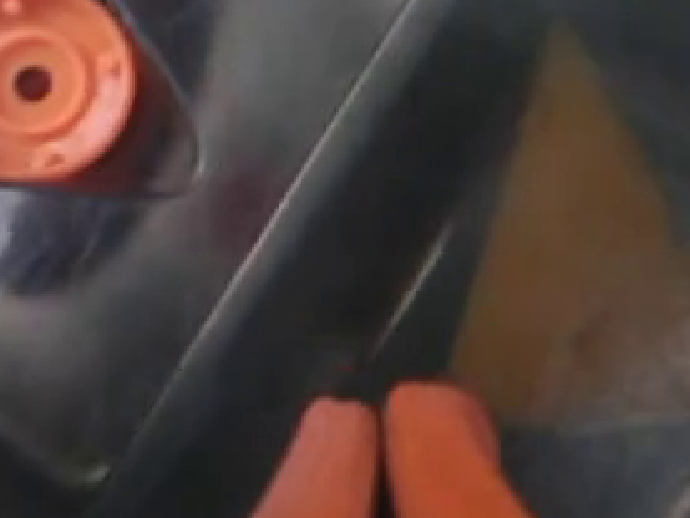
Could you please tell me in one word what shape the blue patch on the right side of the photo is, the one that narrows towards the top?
Triangular, though it's yellowish-brown rather than blue.
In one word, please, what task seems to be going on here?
Unclear
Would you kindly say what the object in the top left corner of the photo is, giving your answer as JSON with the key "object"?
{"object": "round orange plastic-looking part with a hole in its centre"}
What's the camera depth reading for the spot at pixel (407, 145) (centimeters)? Digits only.
19.4
How far does the spot at pixel (648, 322) lie from the point of view of this shot (centimeters)? Digits only.
19.3
